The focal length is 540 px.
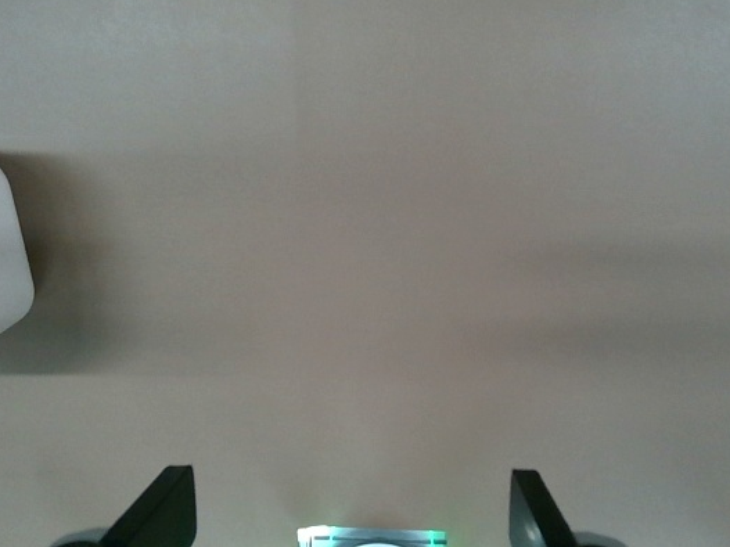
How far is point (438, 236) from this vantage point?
57.3 cm

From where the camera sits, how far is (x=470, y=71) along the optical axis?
52.2 centimetres

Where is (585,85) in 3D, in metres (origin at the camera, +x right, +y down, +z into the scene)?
(0.216, -0.185, 0.517)

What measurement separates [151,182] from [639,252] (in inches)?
20.72

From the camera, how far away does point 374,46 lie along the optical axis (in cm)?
52.2

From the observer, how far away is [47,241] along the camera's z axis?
0.608 metres

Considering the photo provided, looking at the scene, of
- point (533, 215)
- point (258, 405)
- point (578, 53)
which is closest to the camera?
point (578, 53)

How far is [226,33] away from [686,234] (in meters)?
0.514

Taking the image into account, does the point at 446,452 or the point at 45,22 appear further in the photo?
the point at 446,452

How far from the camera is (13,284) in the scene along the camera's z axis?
1.873ft

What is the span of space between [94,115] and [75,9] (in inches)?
3.86

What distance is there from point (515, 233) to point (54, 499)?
680 millimetres

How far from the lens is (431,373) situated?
62.2cm

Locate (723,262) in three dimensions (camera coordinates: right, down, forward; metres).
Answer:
(0.390, -0.012, 0.558)

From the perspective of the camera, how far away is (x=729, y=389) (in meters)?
0.601

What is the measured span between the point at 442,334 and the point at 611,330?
0.191 m

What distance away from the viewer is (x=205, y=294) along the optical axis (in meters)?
0.613

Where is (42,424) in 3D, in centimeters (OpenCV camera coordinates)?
(-40.2, 18.9, 68.1)

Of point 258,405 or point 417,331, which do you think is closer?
point 417,331

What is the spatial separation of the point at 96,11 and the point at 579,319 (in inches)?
23.13

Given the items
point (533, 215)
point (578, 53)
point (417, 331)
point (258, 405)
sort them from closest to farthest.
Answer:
point (578, 53) → point (533, 215) → point (417, 331) → point (258, 405)

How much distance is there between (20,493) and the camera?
0.716m

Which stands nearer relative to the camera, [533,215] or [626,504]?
[533,215]
